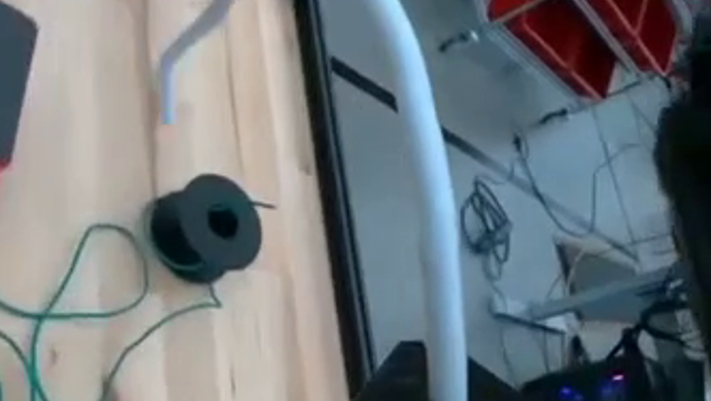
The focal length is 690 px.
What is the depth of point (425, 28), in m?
2.983
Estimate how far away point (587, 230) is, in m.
3.917
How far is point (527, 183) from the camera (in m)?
3.459
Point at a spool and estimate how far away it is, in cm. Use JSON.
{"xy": [206, 221], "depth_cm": 44.9}
